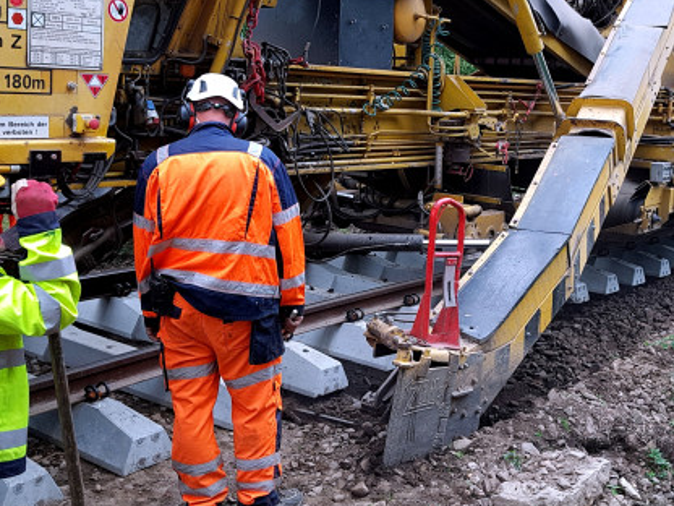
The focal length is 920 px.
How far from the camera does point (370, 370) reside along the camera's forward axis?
510 centimetres

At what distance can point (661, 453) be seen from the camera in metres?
4.27

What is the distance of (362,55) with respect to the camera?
6.07 m

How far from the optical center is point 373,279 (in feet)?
21.2

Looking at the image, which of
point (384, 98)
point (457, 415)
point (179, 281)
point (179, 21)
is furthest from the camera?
point (384, 98)

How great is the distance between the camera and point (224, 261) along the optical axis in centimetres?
324

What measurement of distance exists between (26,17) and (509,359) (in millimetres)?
2578

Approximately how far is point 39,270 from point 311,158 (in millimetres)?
3270

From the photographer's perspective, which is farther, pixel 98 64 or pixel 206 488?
pixel 98 64

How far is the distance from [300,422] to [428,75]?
2.93 metres

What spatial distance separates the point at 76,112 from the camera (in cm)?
419

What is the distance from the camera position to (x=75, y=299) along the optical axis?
2.60m

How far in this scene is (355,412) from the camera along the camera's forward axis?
451 cm

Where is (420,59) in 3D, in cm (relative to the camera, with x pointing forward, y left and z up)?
(647, -59, 137)

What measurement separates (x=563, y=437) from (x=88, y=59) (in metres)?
2.71

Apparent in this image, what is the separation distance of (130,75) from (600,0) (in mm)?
4985

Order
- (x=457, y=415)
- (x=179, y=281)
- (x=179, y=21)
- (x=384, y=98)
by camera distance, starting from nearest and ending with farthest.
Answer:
(x=179, y=281) < (x=457, y=415) < (x=179, y=21) < (x=384, y=98)

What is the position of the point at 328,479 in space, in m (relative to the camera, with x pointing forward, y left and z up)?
(3.79, 0.03, -0.92)

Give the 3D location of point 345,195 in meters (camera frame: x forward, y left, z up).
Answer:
(7.23, -0.07, 0.45)

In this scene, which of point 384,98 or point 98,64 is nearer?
point 98,64

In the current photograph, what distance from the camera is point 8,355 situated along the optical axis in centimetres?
252

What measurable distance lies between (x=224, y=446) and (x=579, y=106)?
3135mm

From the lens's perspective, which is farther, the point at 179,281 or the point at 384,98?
the point at 384,98
